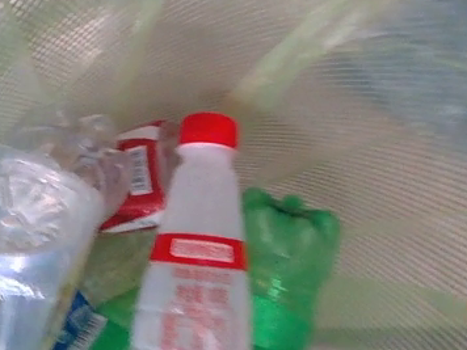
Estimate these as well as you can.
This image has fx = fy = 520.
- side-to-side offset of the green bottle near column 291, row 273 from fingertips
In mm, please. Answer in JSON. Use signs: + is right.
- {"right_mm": 42}
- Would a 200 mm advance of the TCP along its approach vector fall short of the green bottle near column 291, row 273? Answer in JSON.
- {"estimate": false}
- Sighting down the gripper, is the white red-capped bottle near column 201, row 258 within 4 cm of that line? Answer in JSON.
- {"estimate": false}
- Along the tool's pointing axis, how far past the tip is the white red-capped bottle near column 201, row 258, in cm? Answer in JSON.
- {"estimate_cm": 10}
